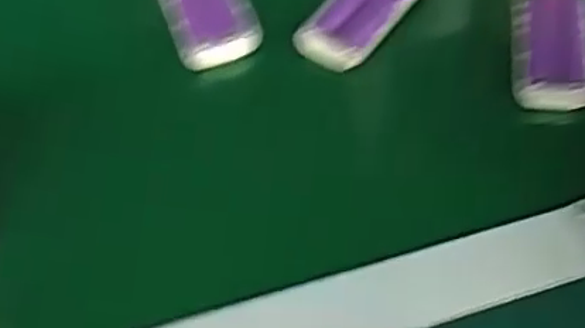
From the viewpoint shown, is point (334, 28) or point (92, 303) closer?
point (334, 28)

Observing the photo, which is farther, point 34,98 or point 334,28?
point 34,98

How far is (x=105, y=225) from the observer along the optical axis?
670 millimetres

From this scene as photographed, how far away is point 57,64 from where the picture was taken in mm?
654

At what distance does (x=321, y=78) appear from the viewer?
54.6cm

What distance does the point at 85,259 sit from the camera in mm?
653

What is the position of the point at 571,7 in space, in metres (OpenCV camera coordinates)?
(0.168, -0.094, 0.485)

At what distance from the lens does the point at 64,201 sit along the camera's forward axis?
2.164 feet

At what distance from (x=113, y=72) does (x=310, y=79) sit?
20.5 cm

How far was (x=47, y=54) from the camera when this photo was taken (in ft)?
2.131

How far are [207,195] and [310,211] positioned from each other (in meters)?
0.070

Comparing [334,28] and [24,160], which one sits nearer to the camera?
[334,28]

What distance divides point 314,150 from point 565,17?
0.181 metres

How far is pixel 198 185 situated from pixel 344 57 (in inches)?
5.31

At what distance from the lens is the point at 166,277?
0.541 meters

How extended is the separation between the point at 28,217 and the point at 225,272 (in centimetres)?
19.5

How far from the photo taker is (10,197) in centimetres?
63.9

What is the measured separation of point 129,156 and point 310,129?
19.9 centimetres

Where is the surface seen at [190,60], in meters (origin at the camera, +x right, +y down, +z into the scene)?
(-0.063, -0.064, 0.504)

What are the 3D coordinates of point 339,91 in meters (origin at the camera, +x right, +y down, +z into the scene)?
(0.032, -0.049, 0.550)

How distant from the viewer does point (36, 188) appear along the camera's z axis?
0.650 metres
